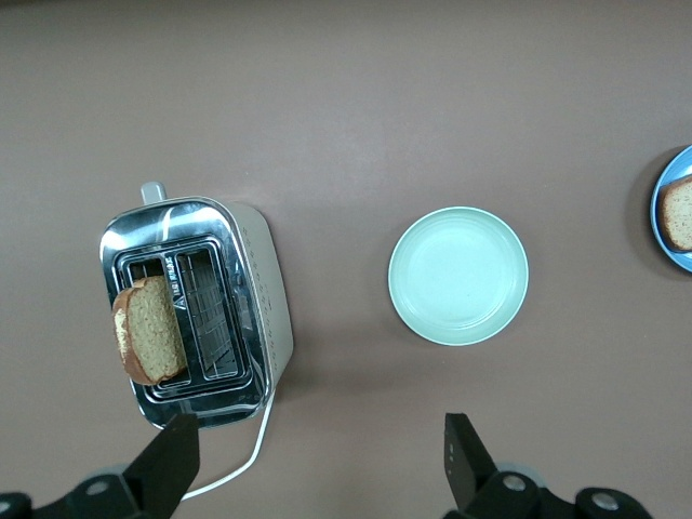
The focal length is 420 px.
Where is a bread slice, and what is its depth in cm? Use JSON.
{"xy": [147, 332], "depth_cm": 41.7}
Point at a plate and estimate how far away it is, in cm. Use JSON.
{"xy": [457, 265], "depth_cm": 60.8}
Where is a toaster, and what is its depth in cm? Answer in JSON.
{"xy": [210, 248], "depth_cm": 43.2}
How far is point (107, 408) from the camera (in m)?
0.64
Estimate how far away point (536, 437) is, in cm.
63.8
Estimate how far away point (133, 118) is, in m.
0.60
